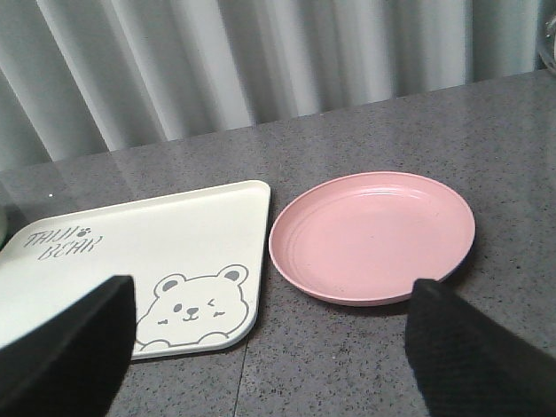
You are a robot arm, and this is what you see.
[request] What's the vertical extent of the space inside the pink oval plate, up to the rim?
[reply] 2.1cm
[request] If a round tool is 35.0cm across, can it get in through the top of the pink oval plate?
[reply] no
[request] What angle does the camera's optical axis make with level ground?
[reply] 33°
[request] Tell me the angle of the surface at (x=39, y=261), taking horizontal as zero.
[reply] 1°
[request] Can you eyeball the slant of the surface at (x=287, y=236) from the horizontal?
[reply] 39°
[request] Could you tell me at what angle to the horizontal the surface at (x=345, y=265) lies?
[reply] 1°
